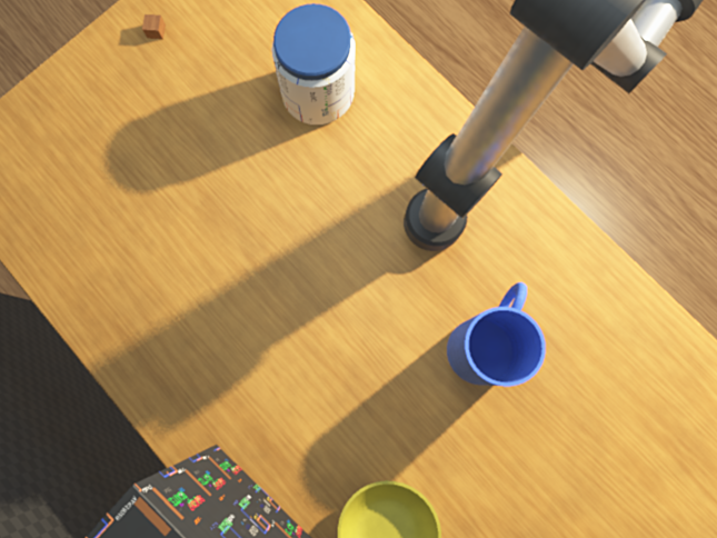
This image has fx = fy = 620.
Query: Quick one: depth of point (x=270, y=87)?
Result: Approx. 75.8 centimetres
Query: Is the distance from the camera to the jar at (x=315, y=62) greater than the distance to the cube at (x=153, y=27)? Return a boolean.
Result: False
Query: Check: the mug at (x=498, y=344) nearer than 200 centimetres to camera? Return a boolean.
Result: True
